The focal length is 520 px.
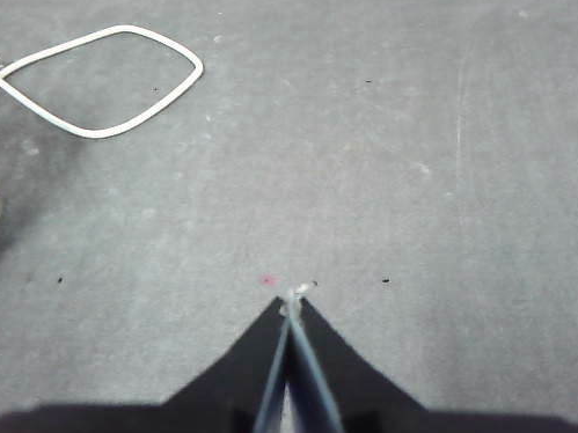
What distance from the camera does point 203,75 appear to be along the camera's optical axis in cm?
55.6

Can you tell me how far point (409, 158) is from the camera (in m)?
0.460

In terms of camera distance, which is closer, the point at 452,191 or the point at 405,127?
the point at 452,191

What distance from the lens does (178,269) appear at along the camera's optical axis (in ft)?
1.314

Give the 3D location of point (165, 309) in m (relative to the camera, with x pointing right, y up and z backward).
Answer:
(-0.089, -0.067, -0.379)

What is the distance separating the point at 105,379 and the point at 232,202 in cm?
16.6

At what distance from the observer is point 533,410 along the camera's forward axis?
318 millimetres

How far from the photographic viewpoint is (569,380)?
1.078 ft

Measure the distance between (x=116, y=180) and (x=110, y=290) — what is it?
0.114 metres

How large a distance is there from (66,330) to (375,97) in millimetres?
344

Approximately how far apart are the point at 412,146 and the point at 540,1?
0.299m

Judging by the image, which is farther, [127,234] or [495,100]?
[495,100]

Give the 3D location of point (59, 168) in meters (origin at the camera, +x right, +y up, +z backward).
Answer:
(-0.207, 0.044, -0.478)

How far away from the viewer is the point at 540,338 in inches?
13.64

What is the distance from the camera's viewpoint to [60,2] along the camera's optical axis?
671 millimetres

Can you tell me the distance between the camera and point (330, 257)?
39.9 centimetres

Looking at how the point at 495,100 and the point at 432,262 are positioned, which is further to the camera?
the point at 495,100

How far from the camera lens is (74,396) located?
34.4 cm

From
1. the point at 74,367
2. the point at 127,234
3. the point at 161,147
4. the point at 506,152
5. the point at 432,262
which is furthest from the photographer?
the point at 161,147

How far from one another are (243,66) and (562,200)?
0.340 meters

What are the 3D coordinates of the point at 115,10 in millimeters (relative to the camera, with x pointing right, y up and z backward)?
(-216, 256, -651)

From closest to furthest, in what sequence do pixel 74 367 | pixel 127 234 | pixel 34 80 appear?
1. pixel 74 367
2. pixel 127 234
3. pixel 34 80

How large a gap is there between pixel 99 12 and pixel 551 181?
552 millimetres
